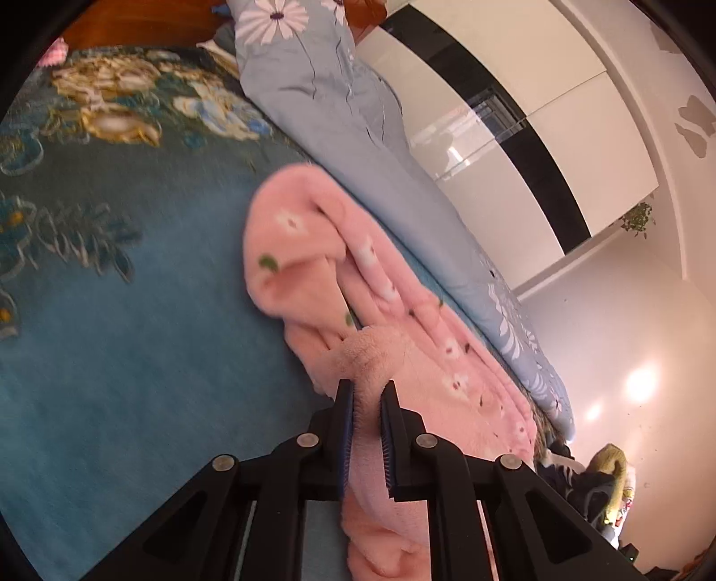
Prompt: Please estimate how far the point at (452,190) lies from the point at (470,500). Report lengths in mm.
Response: 1851 mm

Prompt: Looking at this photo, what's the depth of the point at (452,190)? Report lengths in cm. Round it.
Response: 159 cm

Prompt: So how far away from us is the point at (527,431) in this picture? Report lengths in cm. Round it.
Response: 42 cm

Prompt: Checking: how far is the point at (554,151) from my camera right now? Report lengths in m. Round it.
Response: 1.24 m

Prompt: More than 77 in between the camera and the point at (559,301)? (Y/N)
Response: Y

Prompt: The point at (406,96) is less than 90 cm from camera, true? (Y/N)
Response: N

